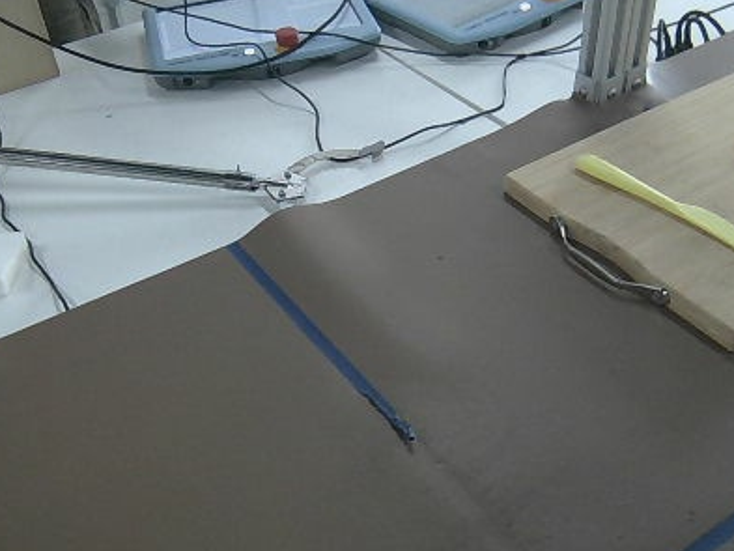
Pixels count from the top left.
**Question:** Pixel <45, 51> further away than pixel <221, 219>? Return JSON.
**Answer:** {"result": true}

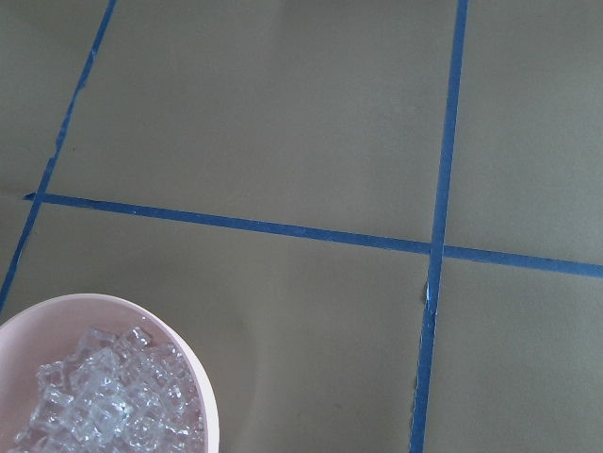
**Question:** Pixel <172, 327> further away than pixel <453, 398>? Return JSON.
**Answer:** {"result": true}

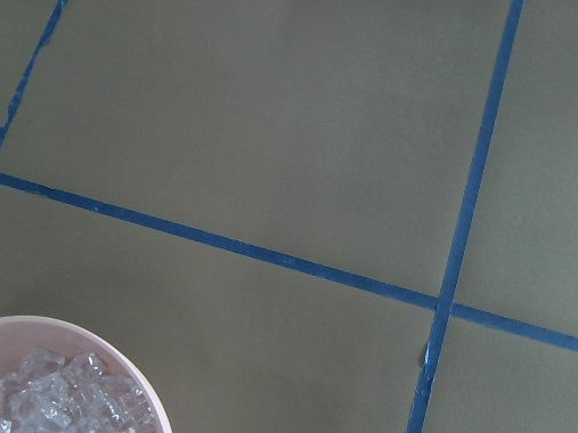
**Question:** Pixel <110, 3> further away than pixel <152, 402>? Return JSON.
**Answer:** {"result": true}

